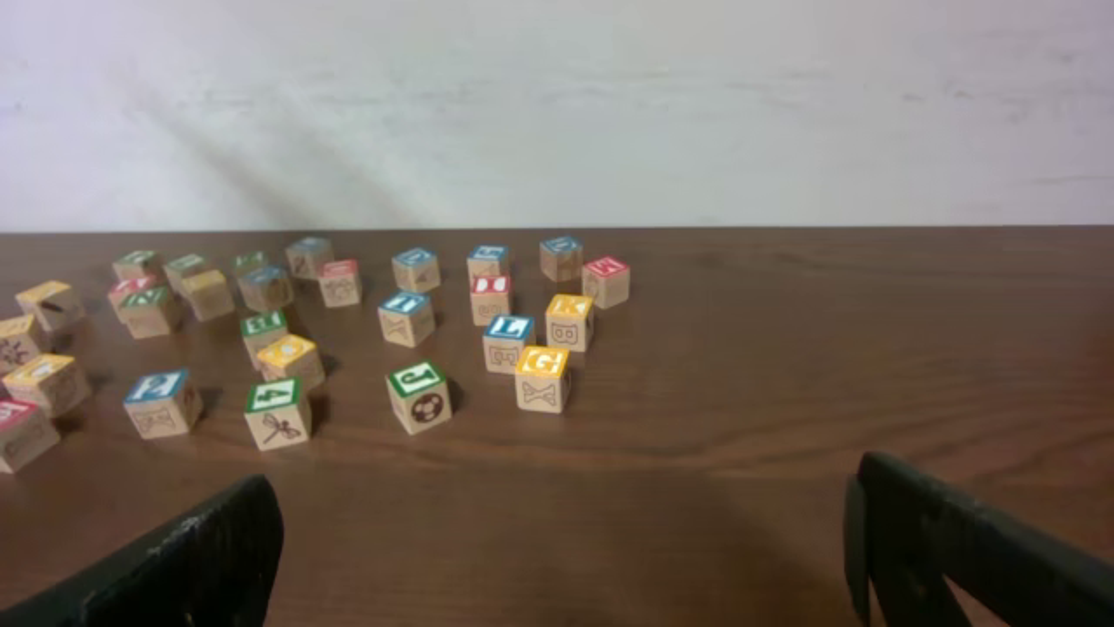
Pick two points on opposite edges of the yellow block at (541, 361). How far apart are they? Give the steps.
Actual size ≈ 3.0 cm
Edges: (520, 359), (567, 364)
Apparent size = √((567 − 520)² + (364 − 359)²) = 47 px
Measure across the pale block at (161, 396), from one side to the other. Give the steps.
Actual size ≈ 3.9 cm
Edges: (158, 375), (168, 435)
Apparent size = √((168 − 158)² + (435 − 375)²) = 61 px
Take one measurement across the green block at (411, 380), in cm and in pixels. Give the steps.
Actual size ≈ 2.9 cm
Edges: (393, 387), (439, 370)
Apparent size = √((439 − 393)² + (387 − 370)²) = 49 px
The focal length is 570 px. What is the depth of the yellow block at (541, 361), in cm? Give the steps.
Distance from the camera = focal length × actual size ÷ apparent size = 570 × 3.0 ÷ 47 = 36.4 cm
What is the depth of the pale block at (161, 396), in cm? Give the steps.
Distance from the camera = focal length × actual size ÷ apparent size = 570 × 3.9 ÷ 61 = 36.4 cm
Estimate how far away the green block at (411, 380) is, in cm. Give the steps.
Distance from the camera = focal length × actual size ÷ apparent size = 570 × 2.9 ÷ 49 = 33.7 cm
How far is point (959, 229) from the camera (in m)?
0.57
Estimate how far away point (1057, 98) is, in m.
0.52
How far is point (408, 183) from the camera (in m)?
0.61
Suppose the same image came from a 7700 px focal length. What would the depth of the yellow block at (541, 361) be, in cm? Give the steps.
Distance from the camera = focal length × actual size ÷ apparent size = 7700 × 3.0 ÷ 47 = 491.5 cm
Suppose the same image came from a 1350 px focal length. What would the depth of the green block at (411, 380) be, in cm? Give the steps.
Distance from the camera = focal length × actual size ÷ apparent size = 1350 × 2.9 ÷ 49 = 79.9 cm
